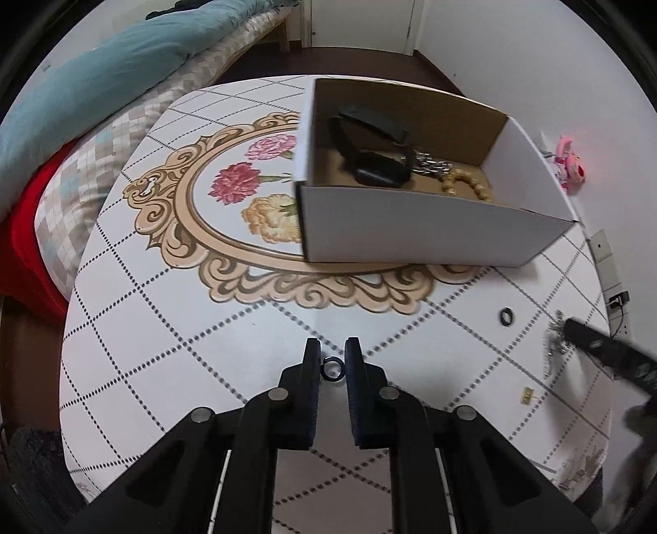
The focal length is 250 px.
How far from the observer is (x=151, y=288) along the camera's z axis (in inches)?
5.88

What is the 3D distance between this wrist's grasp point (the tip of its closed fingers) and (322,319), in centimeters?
2.1

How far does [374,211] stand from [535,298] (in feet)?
0.54

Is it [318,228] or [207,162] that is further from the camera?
[207,162]

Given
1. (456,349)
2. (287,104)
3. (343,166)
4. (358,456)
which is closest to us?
(358,456)

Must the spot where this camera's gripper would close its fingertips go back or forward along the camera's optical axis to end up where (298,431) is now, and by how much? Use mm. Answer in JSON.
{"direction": "back", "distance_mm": 67}

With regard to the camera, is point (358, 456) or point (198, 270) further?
point (198, 270)

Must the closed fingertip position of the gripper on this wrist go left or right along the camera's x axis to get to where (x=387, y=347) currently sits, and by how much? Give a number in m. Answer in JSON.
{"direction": "right", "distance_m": 0.034}

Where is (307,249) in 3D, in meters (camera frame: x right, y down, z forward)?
(-0.014, -0.017, 0.146)

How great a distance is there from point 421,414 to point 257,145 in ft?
0.79

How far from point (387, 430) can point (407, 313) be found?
9.5cm

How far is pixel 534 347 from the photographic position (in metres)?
0.14

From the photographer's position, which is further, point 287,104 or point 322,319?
point 287,104

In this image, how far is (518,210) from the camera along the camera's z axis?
0.331ft

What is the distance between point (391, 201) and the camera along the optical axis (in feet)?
0.34

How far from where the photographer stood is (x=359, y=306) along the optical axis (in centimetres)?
15.2

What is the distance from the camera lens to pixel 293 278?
0.16 metres

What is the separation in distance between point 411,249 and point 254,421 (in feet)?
0.40

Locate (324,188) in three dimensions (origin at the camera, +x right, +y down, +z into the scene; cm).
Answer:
(-0.3, -3.7, 9.8)

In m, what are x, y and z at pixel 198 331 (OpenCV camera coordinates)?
(-0.083, 0.033, 0.141)

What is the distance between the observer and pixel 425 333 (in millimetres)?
146

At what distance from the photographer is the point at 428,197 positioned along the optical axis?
100 millimetres

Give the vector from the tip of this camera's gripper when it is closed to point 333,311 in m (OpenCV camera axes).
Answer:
(0.002, -0.016, 0.020)

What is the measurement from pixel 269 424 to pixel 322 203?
88mm

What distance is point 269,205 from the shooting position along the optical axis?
17.8cm

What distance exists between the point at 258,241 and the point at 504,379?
0.645 ft

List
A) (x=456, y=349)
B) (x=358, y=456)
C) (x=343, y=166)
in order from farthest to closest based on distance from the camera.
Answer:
(x=343, y=166) > (x=456, y=349) > (x=358, y=456)
